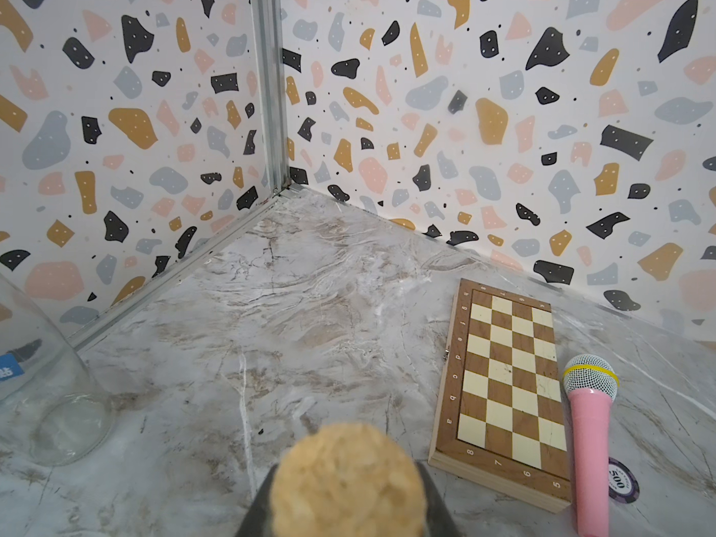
### How far from the camera would you say the poker chip near (623, 479) is (cm)? Tell me briefly.
The camera is 33.8 cm from the poker chip near (623, 479).

### checking depth order, the spot at pixel (226, 260) or the chessboard near (504, 387) nearer the camera? Tell me briefly.
The chessboard near (504, 387) is in front.

### Tell me the distance from the camera to the spot at pixel (199, 54). Report lengths in cm. Tell me briefly.
I'd estimate 48.0 cm.

### If you measured from the camera, how much farther would the spot at pixel (673, 273) be than the spot at pixel (670, 427) (cm)? Tell me briefly.
Looks like 9.1 cm.

### I want to know how far the chessboard near (504, 387) is from the poker chip near (623, 479). Report lengths in cm. Tell me briefly.
13.7 cm

### From the spot at pixel (675, 149), how far is the spot at pixel (226, 260) (cm)? Tell me briefly.
Approximately 58.6 cm.

